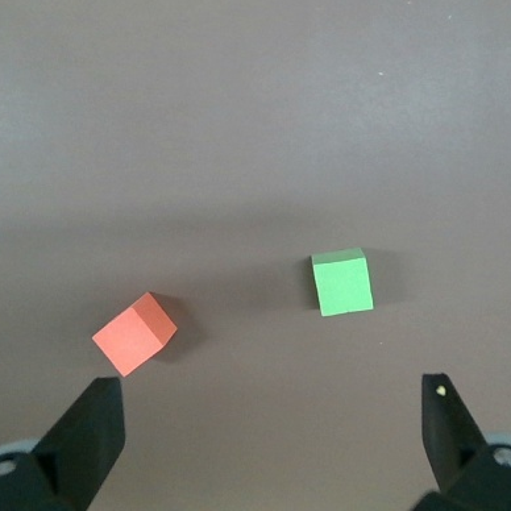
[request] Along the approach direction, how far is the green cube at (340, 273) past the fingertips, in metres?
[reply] Roughly 0.394 metres ahead of the tips.
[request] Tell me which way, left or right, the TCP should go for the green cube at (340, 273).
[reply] Going by the photo, right.
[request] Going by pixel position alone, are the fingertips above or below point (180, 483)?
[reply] In the picture, the fingertips are above point (180, 483).
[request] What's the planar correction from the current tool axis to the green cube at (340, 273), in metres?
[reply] Shift 0.051 metres right and 0.070 metres down.
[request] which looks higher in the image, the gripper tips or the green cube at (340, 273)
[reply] In the image, the green cube at (340, 273) appears higher than the gripper tips.
